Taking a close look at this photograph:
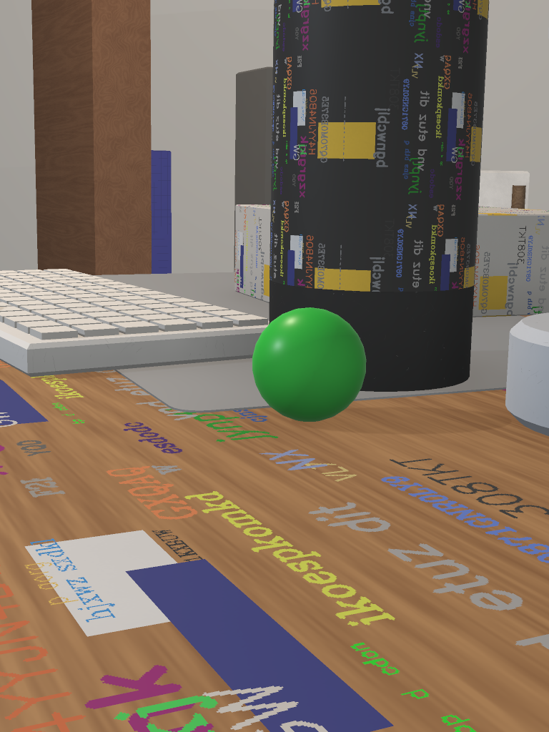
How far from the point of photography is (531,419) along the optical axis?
13.82 inches

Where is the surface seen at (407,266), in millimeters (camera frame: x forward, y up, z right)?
(406, 39, 52)

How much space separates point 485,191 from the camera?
2.21 m

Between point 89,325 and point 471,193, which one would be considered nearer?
point 471,193

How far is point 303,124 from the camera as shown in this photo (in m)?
0.41

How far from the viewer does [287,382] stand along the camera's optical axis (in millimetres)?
345

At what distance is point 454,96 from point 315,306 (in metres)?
0.10

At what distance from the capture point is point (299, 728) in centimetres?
16.2

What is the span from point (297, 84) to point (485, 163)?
353.3 cm

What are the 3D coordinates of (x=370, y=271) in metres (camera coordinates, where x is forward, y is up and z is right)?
(0.405, 0.037, 0.038)

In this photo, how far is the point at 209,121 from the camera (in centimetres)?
401.1

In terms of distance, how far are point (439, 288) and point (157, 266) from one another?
283.0 cm

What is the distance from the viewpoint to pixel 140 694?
0.563 feet

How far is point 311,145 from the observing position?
1.334 ft

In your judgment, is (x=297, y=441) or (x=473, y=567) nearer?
(x=473, y=567)

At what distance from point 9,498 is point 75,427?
7.8cm

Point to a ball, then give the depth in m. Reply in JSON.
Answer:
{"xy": [309, 364], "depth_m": 0.343}

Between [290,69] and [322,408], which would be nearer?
[322,408]
